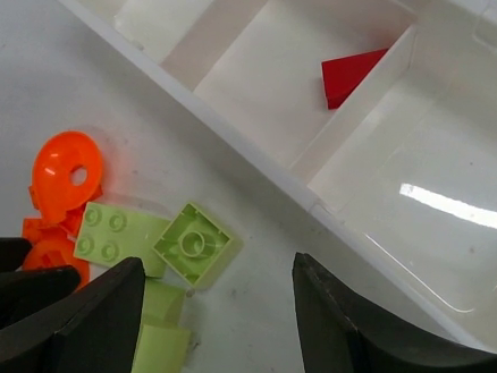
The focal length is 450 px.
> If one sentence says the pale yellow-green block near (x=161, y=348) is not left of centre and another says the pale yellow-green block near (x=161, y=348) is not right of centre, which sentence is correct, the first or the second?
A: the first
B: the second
B: the second
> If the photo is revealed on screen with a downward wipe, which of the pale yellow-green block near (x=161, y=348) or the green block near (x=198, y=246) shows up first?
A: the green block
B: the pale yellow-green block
A: the green block
